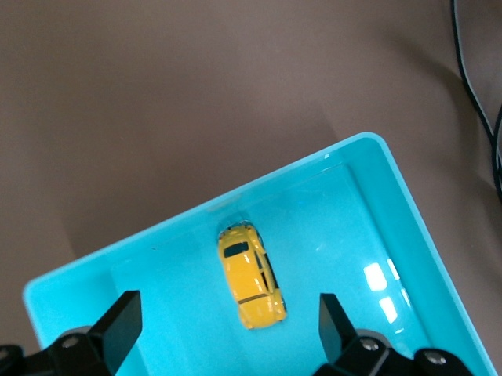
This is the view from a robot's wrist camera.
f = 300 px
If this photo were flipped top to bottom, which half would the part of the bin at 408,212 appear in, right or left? Right.
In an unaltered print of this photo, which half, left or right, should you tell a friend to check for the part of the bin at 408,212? Right.
